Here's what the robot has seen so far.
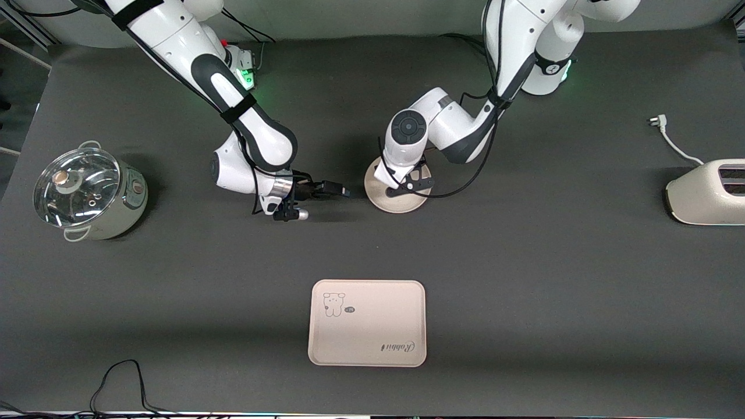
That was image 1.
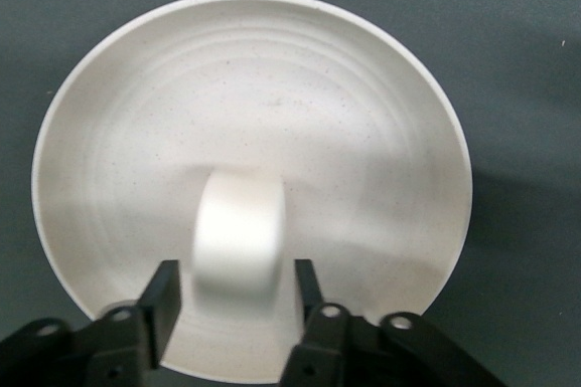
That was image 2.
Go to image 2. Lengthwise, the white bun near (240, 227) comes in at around 0.05 m.
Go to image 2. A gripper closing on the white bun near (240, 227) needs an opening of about 0.04 m.
